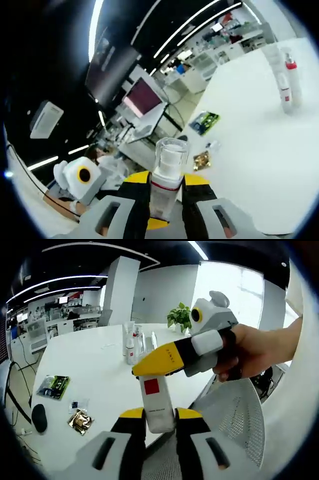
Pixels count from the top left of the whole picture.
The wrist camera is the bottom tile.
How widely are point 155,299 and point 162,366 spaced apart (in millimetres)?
3471

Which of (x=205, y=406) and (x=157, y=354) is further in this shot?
(x=205, y=406)

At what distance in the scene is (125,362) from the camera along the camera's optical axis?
1.533 ft

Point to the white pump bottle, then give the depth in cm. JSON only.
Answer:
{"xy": [155, 401], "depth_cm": 10.1}

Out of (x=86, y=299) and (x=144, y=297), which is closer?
(x=144, y=297)

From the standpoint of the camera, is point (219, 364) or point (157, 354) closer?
point (157, 354)

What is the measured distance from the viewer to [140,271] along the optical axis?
2.989m

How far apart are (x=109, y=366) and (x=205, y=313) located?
425 millimetres

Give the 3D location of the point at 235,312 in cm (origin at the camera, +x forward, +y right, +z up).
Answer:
(176.5, 171.3, 112.1)

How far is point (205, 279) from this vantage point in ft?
6.302

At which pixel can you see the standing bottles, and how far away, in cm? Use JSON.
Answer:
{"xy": [131, 344], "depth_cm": 42.8}

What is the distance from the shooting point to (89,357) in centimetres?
44.8

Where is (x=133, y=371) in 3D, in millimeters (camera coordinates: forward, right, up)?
(107, -30, -11)

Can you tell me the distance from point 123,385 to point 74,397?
0.186m

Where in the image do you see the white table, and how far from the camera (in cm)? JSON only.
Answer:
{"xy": [90, 370], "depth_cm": 36.7}

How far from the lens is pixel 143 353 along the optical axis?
12.1 cm

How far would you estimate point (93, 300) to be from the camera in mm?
3929

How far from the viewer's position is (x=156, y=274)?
105.28 inches

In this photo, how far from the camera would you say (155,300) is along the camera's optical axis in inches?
117.15

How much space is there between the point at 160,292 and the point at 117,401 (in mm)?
3368
